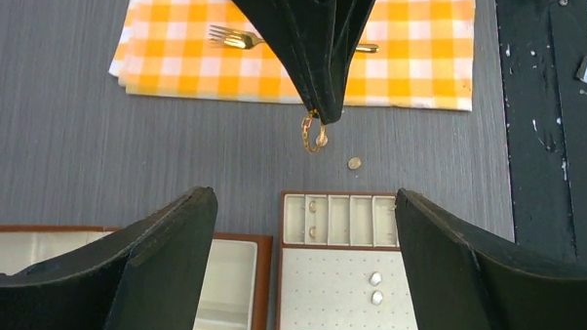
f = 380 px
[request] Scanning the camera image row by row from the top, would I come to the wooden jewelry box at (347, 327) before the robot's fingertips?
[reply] No.
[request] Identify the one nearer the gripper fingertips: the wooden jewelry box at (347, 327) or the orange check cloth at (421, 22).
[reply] Pretty sure it's the wooden jewelry box.
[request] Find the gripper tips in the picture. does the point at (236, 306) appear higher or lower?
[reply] In the picture, the point at (236, 306) appears lower than the gripper tips.
